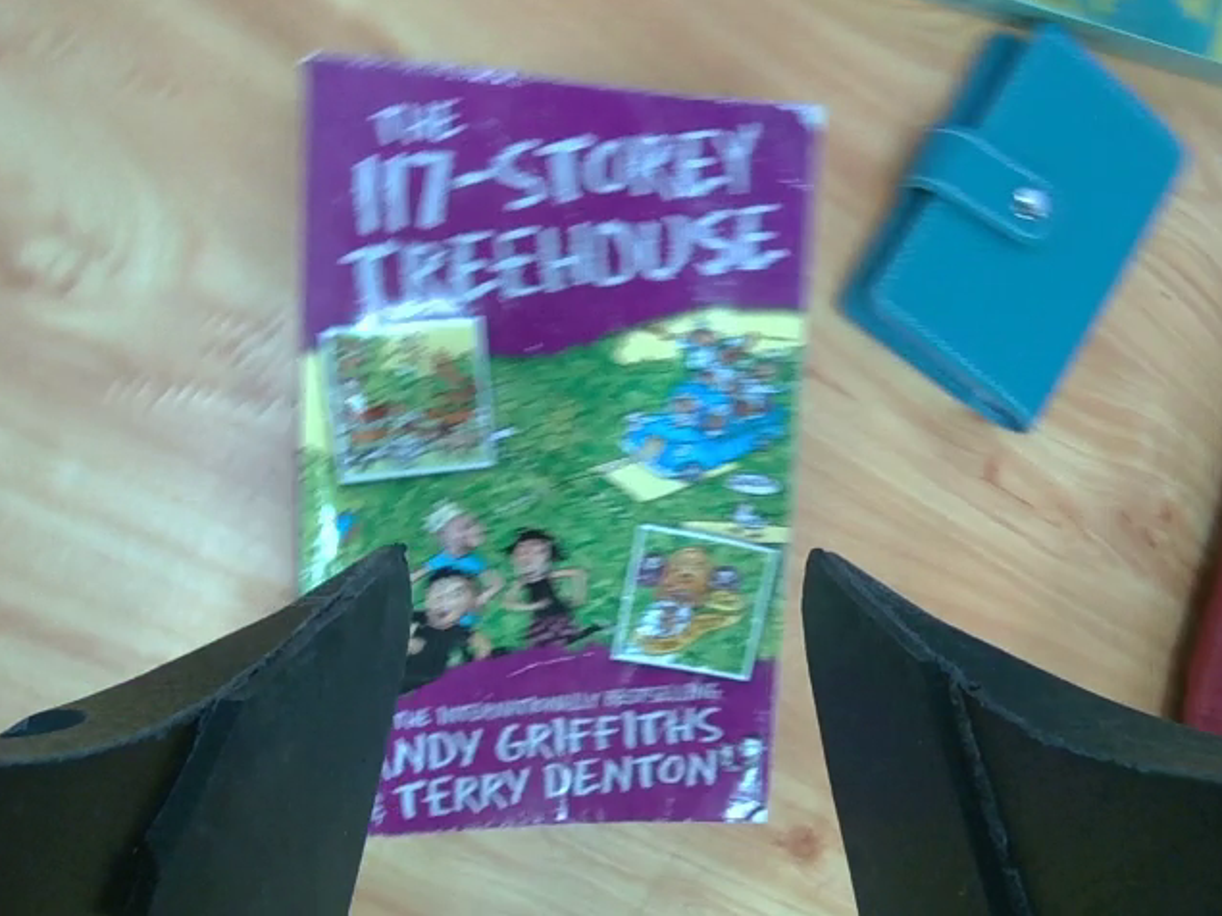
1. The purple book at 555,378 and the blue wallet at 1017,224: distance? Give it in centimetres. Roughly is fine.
15 centimetres
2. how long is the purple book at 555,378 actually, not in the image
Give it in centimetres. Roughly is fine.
19 centimetres
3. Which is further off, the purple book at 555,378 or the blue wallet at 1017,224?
the blue wallet
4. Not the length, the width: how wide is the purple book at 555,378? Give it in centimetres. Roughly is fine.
13 centimetres
